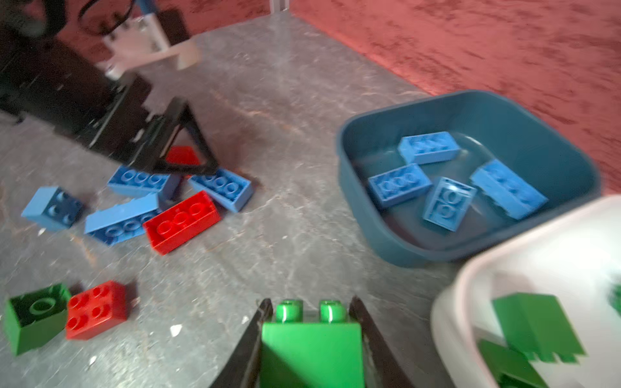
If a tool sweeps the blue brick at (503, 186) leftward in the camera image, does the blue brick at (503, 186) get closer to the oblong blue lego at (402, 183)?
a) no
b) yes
b)
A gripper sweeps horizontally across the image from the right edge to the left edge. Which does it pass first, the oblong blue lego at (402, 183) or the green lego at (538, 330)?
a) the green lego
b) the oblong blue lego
a)
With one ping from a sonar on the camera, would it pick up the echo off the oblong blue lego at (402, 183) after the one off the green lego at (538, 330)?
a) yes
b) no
a)
